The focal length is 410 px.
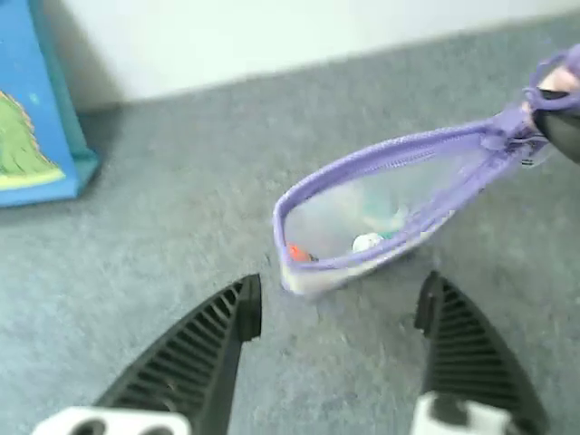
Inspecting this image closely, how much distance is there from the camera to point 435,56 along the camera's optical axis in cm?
44.0

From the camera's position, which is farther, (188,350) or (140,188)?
(140,188)

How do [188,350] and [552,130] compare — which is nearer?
[188,350]

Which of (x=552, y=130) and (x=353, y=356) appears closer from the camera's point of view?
(x=552, y=130)

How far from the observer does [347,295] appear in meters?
0.337

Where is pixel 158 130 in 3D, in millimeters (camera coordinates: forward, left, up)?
(420, 125, 85)

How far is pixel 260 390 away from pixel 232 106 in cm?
27.3

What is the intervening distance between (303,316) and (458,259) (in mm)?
137

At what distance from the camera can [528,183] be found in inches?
14.52

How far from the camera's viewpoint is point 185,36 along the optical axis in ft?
1.521

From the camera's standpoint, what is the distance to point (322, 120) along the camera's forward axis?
1.355 feet

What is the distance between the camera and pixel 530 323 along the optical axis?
1.043 ft

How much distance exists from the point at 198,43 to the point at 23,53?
17.3cm

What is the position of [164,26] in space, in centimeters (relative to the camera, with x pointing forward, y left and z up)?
(46.3, 13.1, 20.9)

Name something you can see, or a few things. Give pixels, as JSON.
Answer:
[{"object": "clear purple-edged pouch", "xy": [390, 204]}]

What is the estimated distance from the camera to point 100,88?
460 mm

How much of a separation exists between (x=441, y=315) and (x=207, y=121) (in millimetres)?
349

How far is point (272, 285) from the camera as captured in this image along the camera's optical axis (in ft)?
1.130
